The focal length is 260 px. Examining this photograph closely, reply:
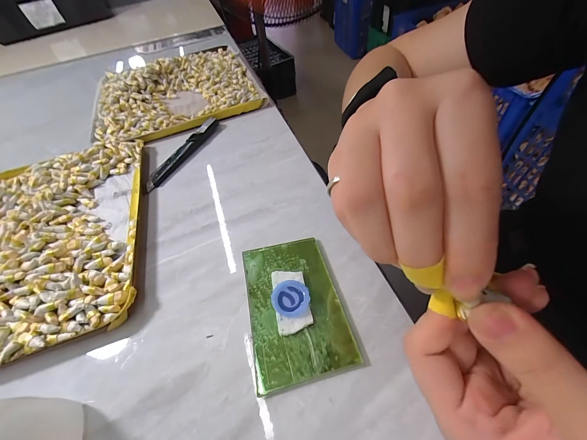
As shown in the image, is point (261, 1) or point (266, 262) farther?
point (261, 1)

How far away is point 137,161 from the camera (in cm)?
31.1

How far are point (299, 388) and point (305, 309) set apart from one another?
4.8 centimetres

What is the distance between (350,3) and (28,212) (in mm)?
2338

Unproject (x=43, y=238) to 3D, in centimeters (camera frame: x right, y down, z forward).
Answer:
(-22.9, 1.7, 24.1)

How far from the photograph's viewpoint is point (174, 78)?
0.423m

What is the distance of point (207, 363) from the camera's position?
18.0 centimetres

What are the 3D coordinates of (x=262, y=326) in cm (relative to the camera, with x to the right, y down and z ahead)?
(-2.2, 7.6, 18.8)

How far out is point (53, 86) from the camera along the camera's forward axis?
520 millimetres

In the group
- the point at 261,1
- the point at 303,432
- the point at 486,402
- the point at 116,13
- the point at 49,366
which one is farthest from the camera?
the point at 116,13

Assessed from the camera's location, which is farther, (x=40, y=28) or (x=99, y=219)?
(x=40, y=28)

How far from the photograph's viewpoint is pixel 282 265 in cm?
21.4

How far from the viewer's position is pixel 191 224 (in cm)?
25.7

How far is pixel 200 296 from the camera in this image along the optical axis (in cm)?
21.0

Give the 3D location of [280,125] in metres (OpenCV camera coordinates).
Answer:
(-0.018, -0.124, 0.346)

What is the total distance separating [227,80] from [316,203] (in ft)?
0.895

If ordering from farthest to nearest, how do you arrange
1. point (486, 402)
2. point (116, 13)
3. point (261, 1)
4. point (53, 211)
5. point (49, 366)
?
point (116, 13), point (261, 1), point (53, 211), point (49, 366), point (486, 402)

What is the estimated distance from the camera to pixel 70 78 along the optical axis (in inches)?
20.68

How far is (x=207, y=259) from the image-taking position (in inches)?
9.03

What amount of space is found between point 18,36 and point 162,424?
94.0cm

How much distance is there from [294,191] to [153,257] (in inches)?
5.75

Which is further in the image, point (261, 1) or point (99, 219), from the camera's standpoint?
point (261, 1)

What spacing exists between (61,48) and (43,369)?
0.842 meters
